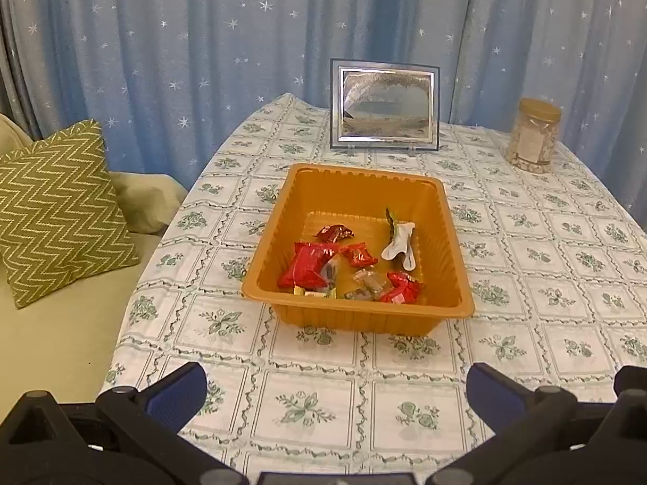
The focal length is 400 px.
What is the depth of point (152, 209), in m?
1.014
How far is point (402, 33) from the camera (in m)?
0.856
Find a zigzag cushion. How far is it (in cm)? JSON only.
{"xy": [53, 215], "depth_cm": 78.7}
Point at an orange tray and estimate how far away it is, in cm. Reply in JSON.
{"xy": [316, 195], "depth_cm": 56.0}
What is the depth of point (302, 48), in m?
0.872
